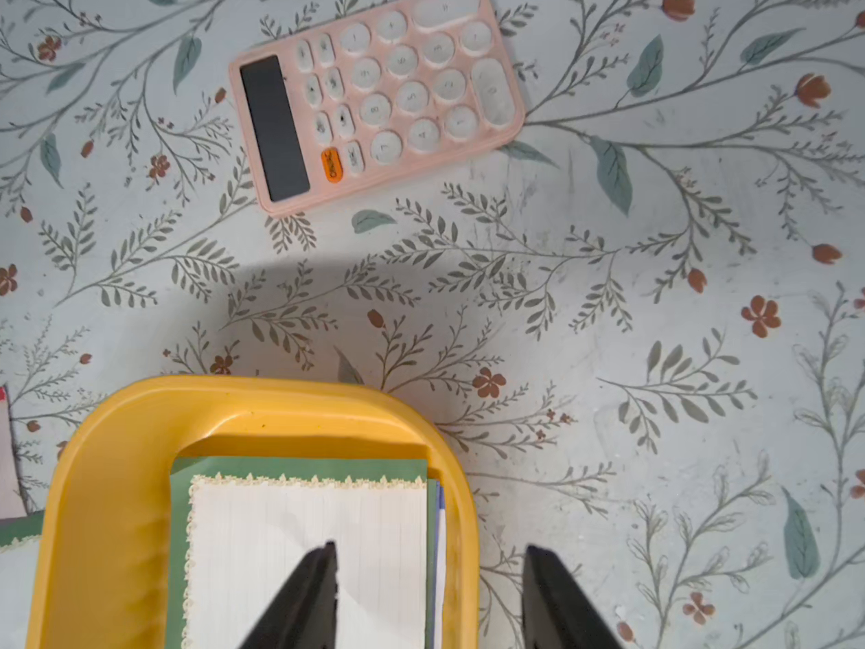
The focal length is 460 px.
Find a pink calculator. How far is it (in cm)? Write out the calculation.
Location: (366, 101)
Edges: (244, 140), (507, 54)
Size in the image = sqrt((507 - 244)^2 + (140 - 54)^2) = 277 px
Real size ≈ 14.0 cm
Depth = focal length * real size / size in the image = 460 * 14.0 / 277 = 23.2 cm
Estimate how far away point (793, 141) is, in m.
0.22
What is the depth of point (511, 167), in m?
0.24
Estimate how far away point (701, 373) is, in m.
0.21
